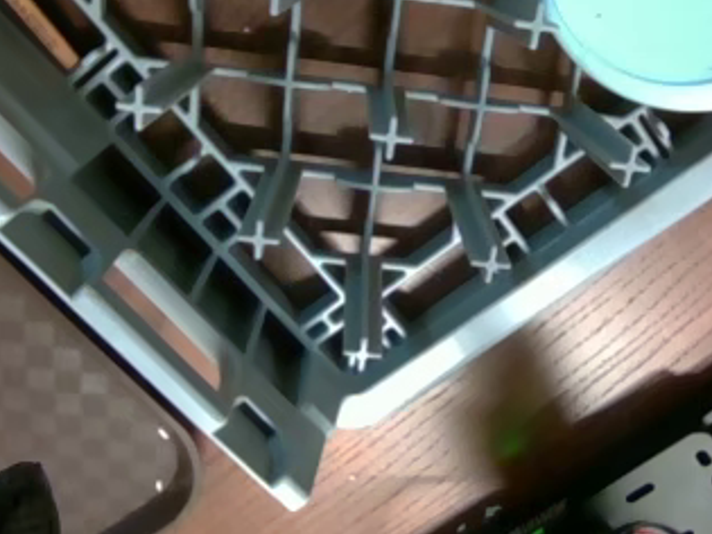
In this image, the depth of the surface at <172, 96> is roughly 27.2 cm.
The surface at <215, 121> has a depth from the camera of 30.9 cm.
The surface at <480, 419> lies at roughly 37.3 cm from the camera.
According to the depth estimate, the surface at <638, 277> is 33.9 cm from the camera.
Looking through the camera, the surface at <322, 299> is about 33.6 cm away.
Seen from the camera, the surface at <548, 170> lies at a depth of 30.1 cm.
